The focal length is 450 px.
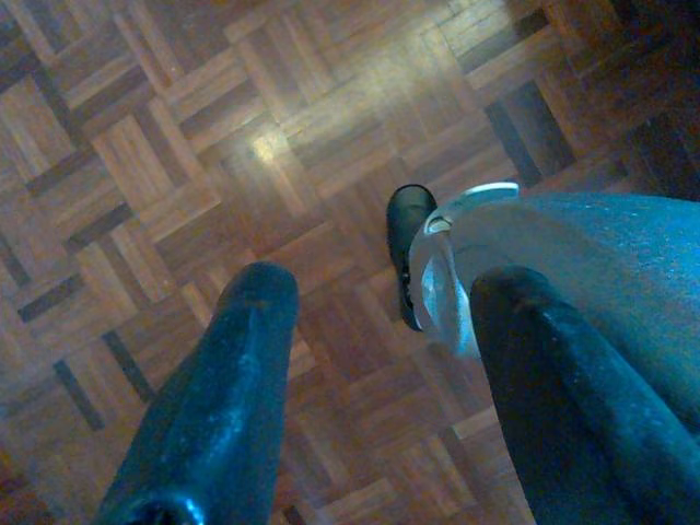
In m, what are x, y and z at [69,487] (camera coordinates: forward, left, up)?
(0.707, 0.453, -0.365)

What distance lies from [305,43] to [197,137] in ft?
0.663

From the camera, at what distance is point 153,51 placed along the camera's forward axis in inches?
24.40

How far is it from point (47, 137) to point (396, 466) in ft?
2.371

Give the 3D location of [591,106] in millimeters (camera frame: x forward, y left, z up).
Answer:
(587, -328, 211)

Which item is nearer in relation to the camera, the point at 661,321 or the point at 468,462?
the point at 661,321

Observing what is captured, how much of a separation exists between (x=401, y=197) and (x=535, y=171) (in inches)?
7.47

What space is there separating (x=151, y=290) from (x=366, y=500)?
465 millimetres

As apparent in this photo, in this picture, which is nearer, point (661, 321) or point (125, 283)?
point (661, 321)

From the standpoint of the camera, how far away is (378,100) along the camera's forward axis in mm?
605

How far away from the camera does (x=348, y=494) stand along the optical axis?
68.3cm

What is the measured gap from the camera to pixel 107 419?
68.9cm

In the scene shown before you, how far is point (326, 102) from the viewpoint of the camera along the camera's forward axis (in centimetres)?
61.0

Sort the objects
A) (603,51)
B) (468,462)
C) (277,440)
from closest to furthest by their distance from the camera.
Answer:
(277,440), (603,51), (468,462)

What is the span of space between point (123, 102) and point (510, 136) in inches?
21.77

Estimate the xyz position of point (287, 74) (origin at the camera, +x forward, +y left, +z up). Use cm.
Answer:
(61.0, 8.7, 26.1)

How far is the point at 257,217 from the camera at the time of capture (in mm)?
638

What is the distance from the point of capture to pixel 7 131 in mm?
654

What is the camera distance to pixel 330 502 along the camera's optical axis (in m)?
0.687

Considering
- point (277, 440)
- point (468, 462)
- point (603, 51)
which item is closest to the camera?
point (277, 440)

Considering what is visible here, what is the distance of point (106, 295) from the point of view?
66.8cm

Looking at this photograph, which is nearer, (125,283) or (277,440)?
(277,440)

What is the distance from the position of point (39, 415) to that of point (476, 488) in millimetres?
698
